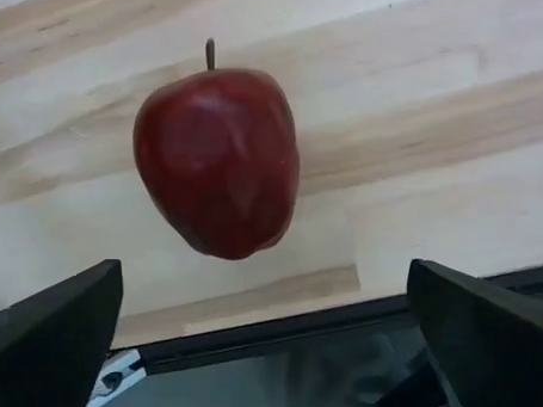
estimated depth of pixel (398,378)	22.4 centimetres
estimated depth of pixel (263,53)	18.2 centimetres
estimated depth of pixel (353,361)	22.0 centimetres
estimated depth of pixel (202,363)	21.9 centimetres
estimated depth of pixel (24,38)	17.6 centimetres
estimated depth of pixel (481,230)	20.6 centimetres
